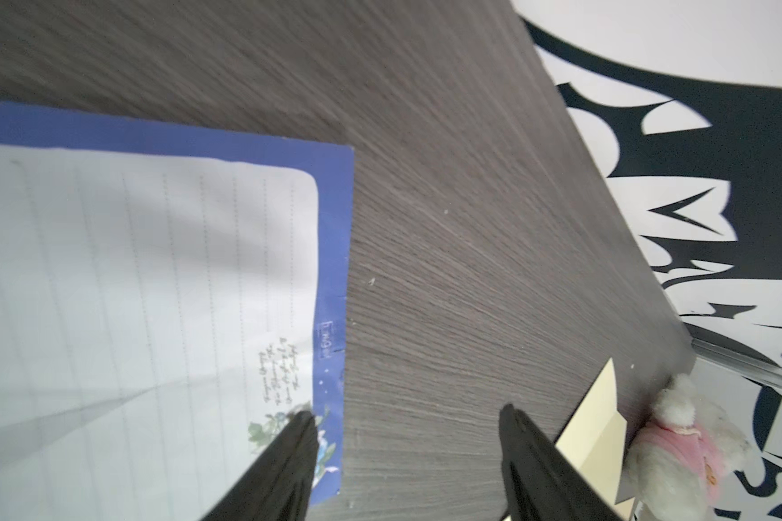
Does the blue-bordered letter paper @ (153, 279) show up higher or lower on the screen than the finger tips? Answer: Higher
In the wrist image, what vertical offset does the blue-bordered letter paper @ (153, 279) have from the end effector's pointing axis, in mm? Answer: Up by 40 millimeters
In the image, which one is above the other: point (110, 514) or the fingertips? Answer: The fingertips
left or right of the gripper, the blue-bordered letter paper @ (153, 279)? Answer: Left
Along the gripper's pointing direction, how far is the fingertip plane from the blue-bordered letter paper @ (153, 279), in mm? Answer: About 19 millimeters
